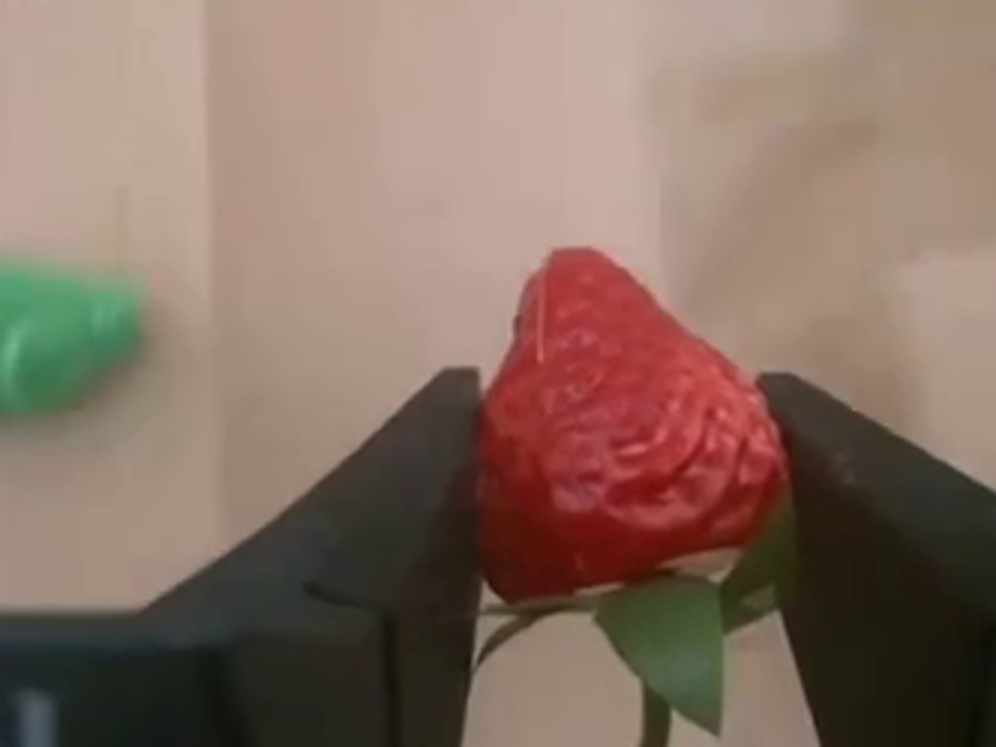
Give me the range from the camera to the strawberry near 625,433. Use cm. 8.6
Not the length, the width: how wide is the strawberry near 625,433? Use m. 0.027
